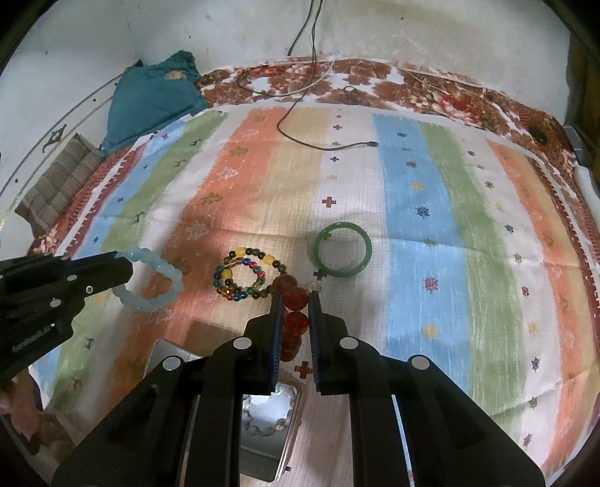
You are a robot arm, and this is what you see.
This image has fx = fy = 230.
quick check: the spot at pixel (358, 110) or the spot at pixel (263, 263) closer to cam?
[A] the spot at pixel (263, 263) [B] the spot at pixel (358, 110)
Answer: [A] the spot at pixel (263, 263)
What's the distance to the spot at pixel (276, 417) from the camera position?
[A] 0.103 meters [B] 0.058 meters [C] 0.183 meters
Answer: [C] 0.183 meters
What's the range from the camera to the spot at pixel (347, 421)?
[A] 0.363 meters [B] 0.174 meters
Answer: [B] 0.174 meters
